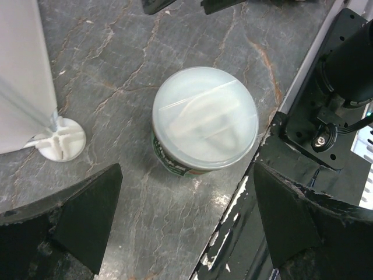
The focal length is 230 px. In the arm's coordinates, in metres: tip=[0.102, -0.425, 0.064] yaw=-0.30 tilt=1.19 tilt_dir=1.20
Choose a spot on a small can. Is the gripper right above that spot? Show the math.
Small can: pixel (204, 119)
Where the gripper would land: (186, 169)
Gap right in the image ≈ 0.007 m
Gap up in the image ≈ 0.027 m
Image right, in the arm's axes = (cos(yaw), sin(yaw)) = (cos(-0.30), sin(-0.30)) = (0.955, -0.296)
Image up, in the arm's axes = (-sin(yaw), cos(yaw)) = (0.296, 0.955)
Move = gap right × image right + gap up × image up = 0.007 × (0.955, -0.296) + 0.027 × (0.296, 0.955) = (0.015, 0.024) m
Target = tip + move = (0.102, -0.425) + (0.015, 0.024) = (0.117, -0.401) m
Length of the move = √(0.015² + 0.024²) = 0.028 m
Lined up (within 0.02 m)? 0.028 ≥ 0.02, so no
